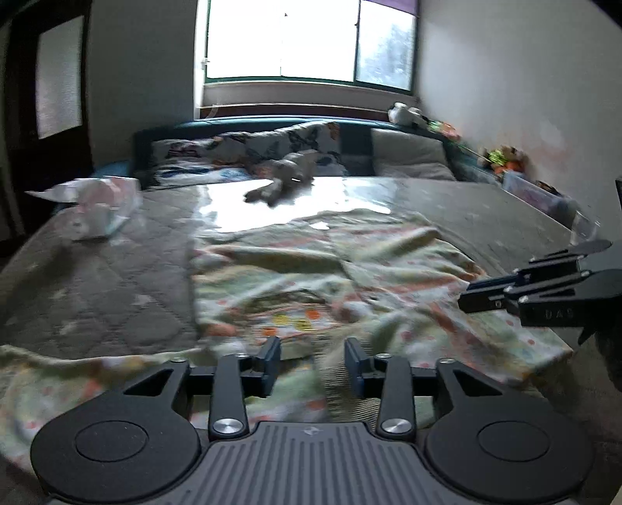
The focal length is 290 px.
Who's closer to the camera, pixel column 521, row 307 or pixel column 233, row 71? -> Pixel column 521, row 307
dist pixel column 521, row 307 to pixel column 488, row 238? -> 0.31 m
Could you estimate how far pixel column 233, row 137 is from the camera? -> 1.51 m
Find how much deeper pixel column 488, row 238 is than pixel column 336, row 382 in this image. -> 0.24 m
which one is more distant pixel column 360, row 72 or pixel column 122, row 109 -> Pixel column 360, row 72
